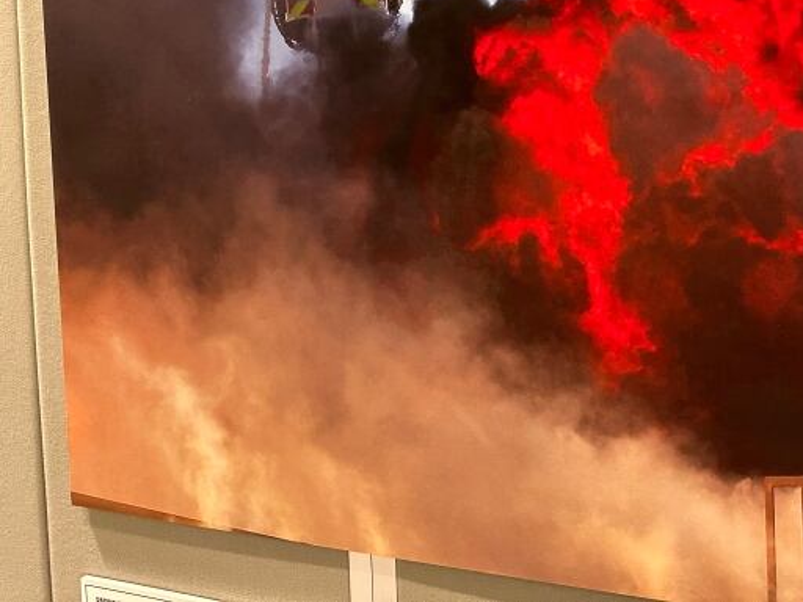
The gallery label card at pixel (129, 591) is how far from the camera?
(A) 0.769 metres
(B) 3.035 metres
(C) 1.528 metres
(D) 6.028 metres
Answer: (C) 1.528 metres
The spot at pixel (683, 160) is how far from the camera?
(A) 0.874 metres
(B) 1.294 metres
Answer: (B) 1.294 metres
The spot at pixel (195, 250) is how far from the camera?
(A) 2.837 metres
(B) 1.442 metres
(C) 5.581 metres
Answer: (B) 1.442 metres
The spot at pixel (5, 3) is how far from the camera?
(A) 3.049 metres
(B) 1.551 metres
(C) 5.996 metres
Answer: (B) 1.551 metres
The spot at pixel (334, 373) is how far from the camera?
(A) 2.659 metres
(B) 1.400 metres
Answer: (B) 1.400 metres
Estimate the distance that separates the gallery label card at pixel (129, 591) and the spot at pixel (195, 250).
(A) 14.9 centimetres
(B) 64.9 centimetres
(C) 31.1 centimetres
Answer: (C) 31.1 centimetres
